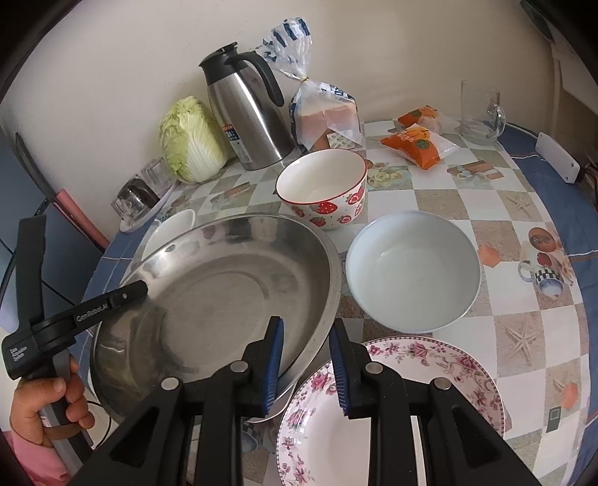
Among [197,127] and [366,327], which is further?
[197,127]

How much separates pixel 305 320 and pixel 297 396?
6.4cm

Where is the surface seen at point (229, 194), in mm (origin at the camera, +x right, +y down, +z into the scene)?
(-149, -139, 430)

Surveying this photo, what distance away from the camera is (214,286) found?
0.699ft

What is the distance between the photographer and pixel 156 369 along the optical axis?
0.514 feet

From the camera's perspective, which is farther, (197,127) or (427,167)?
(197,127)

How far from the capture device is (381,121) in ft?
1.420

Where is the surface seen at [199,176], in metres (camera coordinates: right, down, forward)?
(-0.247, -0.206, 0.477)

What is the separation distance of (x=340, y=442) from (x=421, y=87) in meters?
0.616

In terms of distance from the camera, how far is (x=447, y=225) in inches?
7.01

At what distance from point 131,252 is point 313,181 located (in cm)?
48.5

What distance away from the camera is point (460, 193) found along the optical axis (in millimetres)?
253

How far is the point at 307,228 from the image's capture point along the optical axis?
189 millimetres

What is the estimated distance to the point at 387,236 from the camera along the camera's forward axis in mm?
210

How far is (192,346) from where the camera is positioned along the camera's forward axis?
175 mm

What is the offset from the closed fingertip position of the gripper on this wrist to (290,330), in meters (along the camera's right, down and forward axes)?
(-0.010, 0.014, 0.038)

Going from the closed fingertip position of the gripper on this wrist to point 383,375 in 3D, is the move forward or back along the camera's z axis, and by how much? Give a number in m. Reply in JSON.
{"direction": "back", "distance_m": 0.060}

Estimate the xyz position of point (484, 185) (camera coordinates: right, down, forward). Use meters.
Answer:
(0.267, -0.115, 0.246)

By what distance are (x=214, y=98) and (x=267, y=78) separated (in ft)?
0.415

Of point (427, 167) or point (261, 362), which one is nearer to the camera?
point (261, 362)

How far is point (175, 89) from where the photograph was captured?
42.1cm

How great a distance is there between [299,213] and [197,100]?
39.6 centimetres

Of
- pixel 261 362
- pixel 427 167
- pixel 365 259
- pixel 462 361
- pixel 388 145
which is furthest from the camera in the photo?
pixel 388 145

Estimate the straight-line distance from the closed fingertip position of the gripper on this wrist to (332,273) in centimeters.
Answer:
4.1

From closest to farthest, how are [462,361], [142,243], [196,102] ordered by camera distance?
[462,361]
[196,102]
[142,243]

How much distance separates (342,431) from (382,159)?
15.15 inches

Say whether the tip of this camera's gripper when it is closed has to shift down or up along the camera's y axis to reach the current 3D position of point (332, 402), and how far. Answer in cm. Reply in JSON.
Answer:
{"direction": "down", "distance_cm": 8.2}
